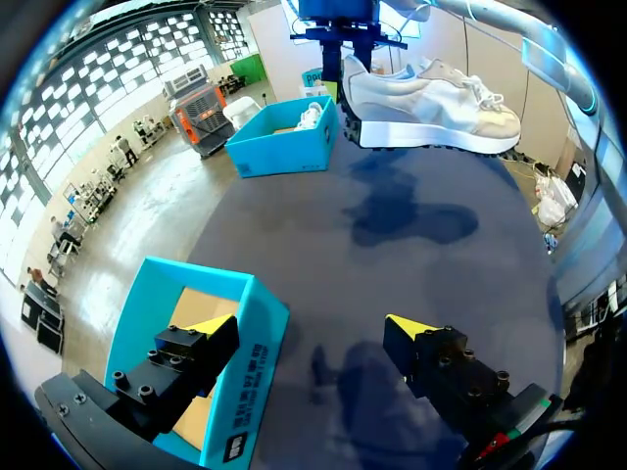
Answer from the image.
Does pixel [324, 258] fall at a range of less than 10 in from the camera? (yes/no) no
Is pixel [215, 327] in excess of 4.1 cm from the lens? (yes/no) yes
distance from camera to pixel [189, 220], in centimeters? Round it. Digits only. 200
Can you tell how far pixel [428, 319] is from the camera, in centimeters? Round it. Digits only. 29
